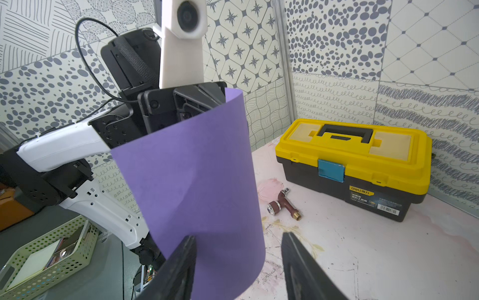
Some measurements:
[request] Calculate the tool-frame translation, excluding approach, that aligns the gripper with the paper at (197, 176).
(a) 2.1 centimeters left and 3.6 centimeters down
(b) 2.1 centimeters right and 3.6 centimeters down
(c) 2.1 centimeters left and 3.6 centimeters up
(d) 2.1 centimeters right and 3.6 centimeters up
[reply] c
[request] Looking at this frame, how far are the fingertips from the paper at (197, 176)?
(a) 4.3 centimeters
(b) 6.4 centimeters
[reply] a
